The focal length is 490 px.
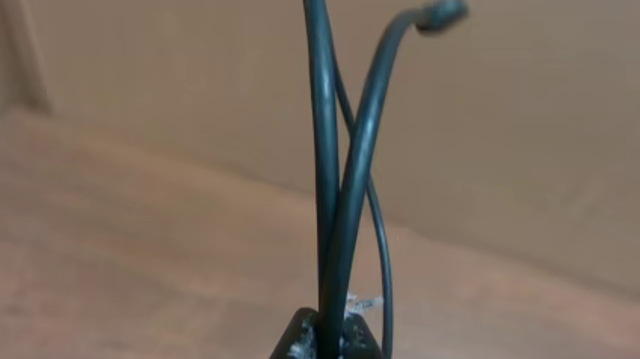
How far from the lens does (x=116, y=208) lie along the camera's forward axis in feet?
1.952

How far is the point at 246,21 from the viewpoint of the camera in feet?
1.638

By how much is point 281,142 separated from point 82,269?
0.849 ft

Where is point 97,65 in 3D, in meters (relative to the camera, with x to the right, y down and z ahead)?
(-0.272, -0.140, 0.602)

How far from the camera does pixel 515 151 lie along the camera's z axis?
0.509 meters

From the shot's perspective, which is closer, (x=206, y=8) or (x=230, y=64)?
(x=206, y=8)

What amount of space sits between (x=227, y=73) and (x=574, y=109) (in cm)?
36.4

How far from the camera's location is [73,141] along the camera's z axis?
2.170ft

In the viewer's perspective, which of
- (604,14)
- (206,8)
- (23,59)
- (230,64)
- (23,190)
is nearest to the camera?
(604,14)

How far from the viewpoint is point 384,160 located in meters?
0.567

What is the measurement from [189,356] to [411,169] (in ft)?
1.007

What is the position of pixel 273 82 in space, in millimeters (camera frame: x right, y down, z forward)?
(-50, -108, 541)

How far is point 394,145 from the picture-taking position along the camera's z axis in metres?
0.549

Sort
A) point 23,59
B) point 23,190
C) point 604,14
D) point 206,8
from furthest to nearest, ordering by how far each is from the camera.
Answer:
point 23,59, point 23,190, point 206,8, point 604,14

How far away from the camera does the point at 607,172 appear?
0.494 m

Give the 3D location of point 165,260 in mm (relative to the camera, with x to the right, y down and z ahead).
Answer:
(-172, 90, 556)

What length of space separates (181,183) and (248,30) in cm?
22.9

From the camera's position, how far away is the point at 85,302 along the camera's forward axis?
511 mm

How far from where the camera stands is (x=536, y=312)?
0.566 metres

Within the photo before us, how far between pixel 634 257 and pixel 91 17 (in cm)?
68.2

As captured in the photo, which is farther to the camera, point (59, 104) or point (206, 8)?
point (59, 104)

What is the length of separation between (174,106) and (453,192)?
35.4 cm

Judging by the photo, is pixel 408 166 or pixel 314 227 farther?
pixel 314 227
